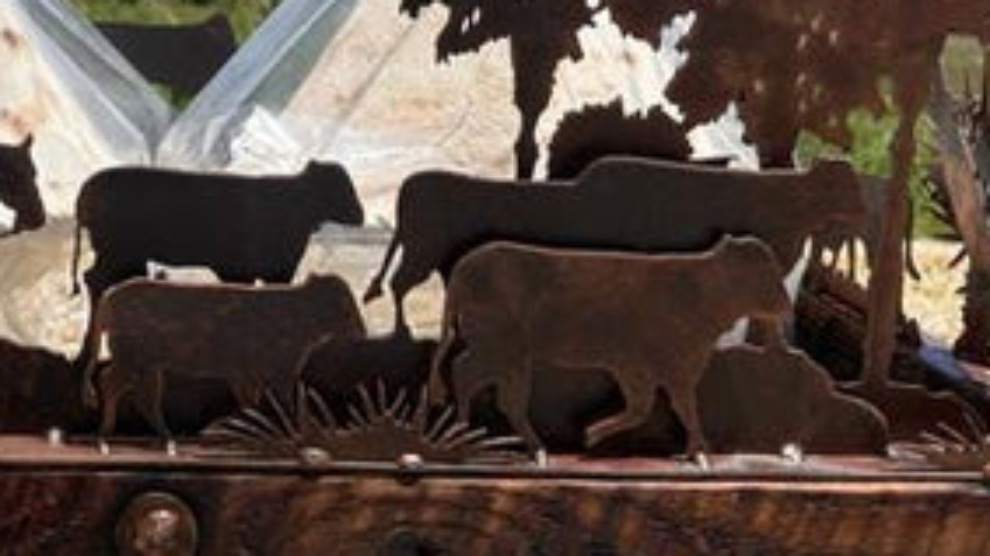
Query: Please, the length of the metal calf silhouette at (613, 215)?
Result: Around 28 centimeters
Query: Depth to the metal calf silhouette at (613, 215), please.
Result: Around 135 centimeters
